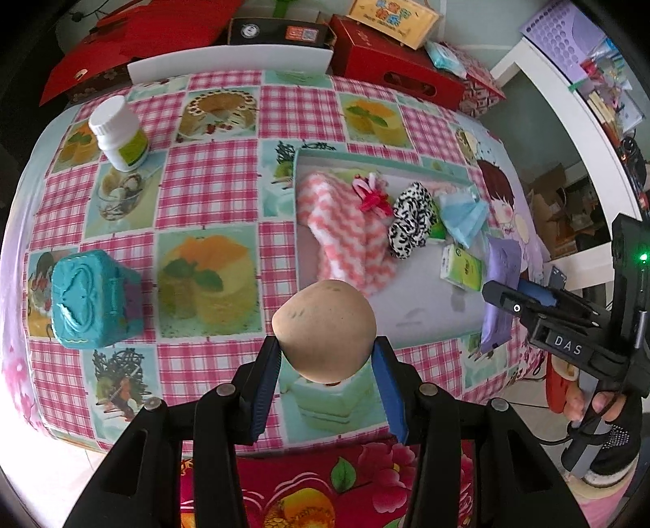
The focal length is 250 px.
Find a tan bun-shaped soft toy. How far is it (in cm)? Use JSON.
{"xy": [326, 329], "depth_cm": 10.4}
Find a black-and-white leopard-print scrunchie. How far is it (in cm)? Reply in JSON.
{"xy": [409, 230], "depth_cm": 24.8}
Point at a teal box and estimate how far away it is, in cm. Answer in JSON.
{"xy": [111, 288], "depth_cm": 14.4}
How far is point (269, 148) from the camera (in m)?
0.284
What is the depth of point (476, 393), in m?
0.293
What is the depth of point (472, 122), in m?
0.437
